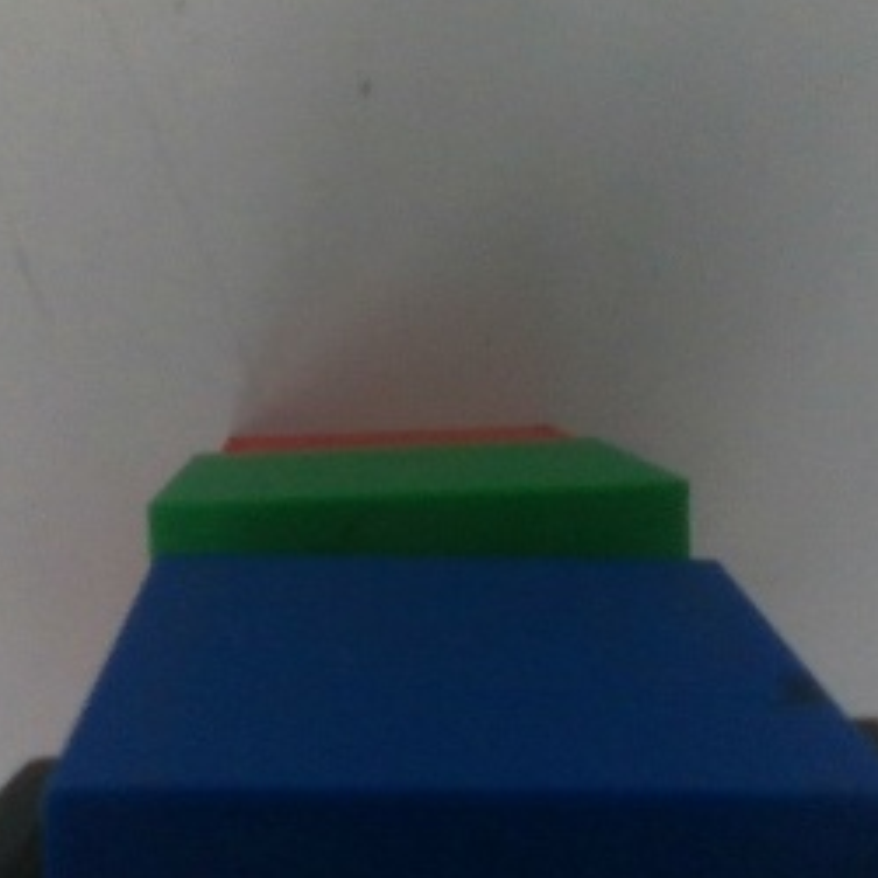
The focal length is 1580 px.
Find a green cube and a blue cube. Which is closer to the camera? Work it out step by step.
Green cube: at (561, 498), depth ≈ 17.1 cm
Blue cube: at (484, 820), depth ≈ 9.5 cm
Depths: 9.5 < 17.1
Closer to the camera: blue cube
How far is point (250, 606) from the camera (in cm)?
14.0
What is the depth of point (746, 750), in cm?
10.5
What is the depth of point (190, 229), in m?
0.234
